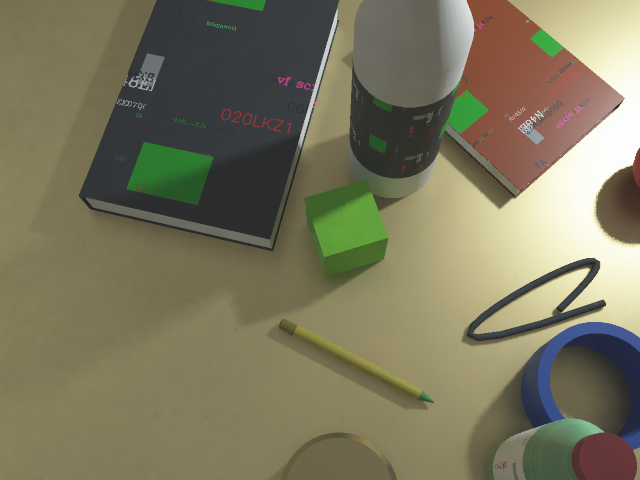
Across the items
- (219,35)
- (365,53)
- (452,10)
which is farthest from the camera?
(219,35)

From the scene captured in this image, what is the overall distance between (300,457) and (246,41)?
36.2 centimetres

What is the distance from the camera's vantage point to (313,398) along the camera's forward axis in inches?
21.46

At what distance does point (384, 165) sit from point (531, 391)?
0.204 m

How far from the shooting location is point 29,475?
1.736 feet

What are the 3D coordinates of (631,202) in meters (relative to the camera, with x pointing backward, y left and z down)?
(-0.597, -0.268, -0.032)

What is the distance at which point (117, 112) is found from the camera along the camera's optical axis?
1.979 feet

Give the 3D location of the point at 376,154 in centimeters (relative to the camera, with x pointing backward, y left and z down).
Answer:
(-53.6, -4.4, -6.6)

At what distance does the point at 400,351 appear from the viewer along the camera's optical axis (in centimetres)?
55.7

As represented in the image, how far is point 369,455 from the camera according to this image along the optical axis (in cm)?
49.6

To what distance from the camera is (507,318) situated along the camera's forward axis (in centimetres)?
56.4

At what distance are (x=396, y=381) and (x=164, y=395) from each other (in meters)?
0.183

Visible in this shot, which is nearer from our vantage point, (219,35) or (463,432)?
(463,432)

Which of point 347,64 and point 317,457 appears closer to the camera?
point 317,457

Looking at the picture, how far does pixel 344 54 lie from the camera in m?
0.655

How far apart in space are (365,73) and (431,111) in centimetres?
5.5

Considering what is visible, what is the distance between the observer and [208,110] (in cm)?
60.2
